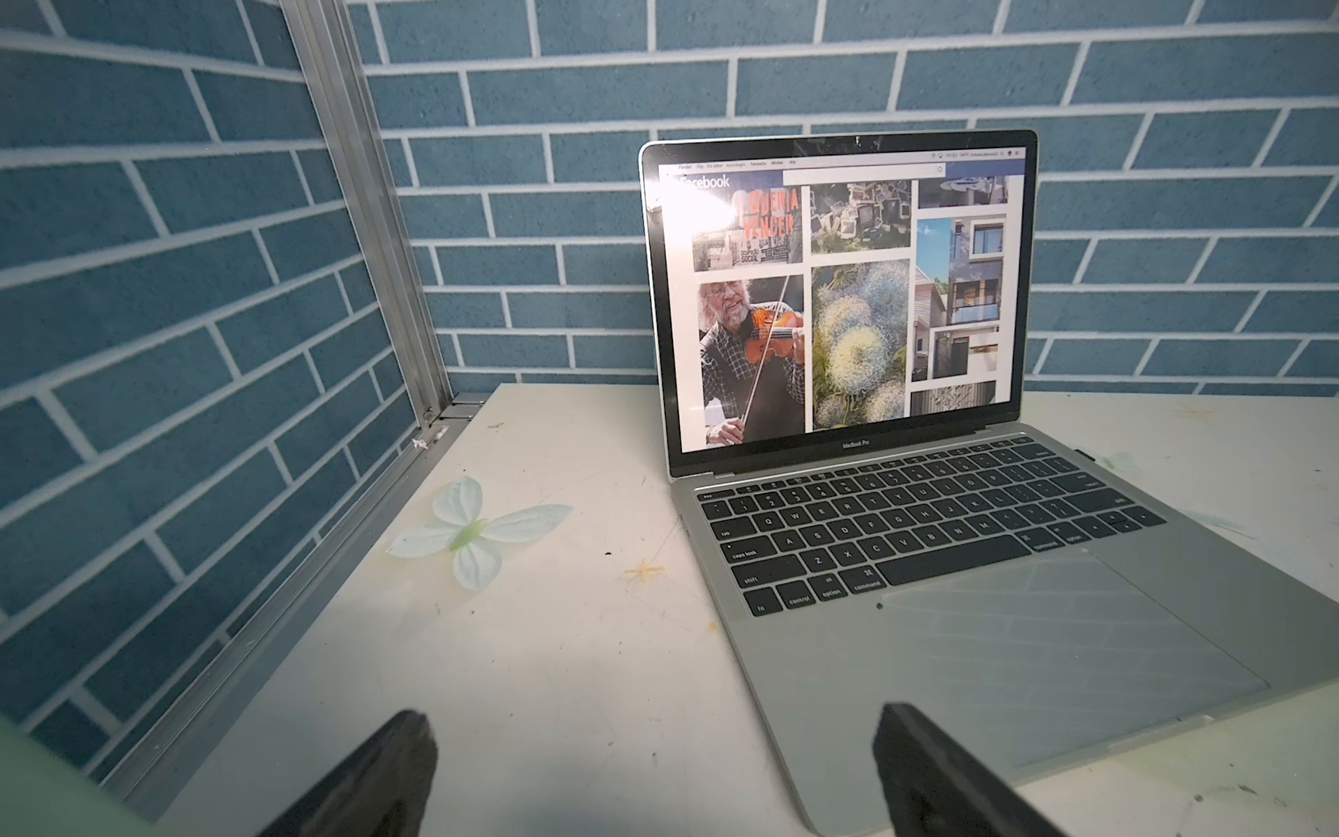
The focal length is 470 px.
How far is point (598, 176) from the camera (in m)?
0.411
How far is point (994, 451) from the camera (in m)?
0.365
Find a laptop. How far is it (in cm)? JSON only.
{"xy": [927, 559], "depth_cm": 27.7}
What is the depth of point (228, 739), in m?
0.212
